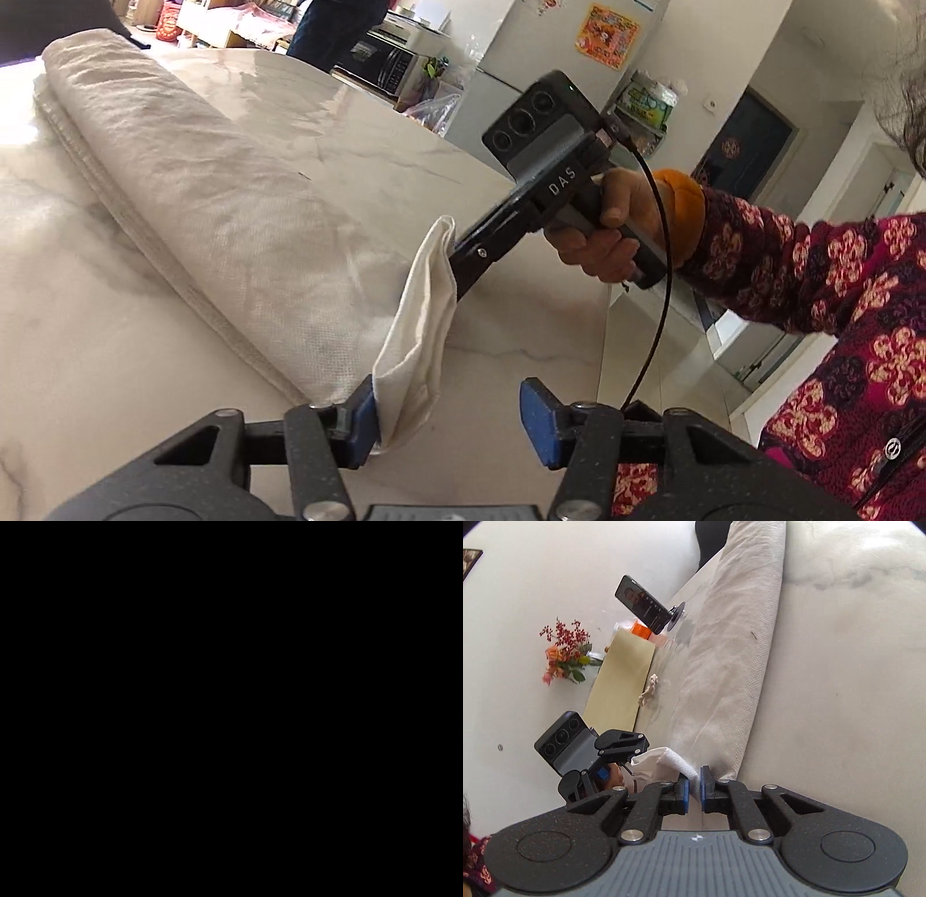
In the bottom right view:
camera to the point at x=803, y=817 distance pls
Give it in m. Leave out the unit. 0.061
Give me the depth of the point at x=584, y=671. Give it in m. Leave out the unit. 0.785
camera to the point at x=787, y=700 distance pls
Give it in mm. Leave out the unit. 134
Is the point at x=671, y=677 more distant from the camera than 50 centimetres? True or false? False
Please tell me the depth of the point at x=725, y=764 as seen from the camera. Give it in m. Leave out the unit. 0.139
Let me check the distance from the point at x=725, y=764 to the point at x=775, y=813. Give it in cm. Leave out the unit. 6.7
